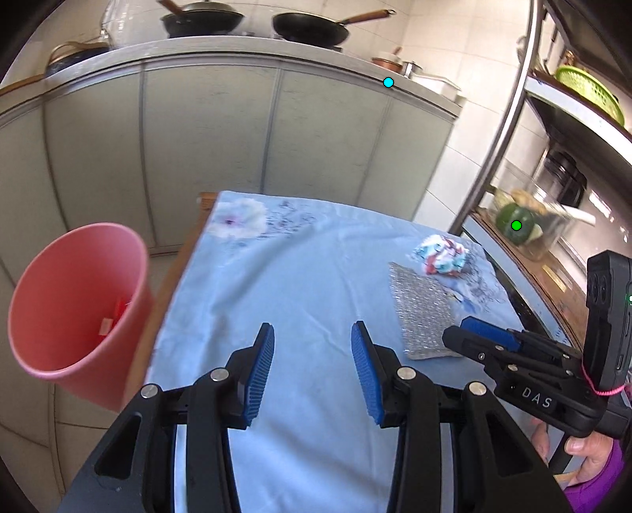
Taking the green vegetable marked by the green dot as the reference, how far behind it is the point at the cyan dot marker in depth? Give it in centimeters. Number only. 22.4
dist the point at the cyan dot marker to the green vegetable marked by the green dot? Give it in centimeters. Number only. 60.2
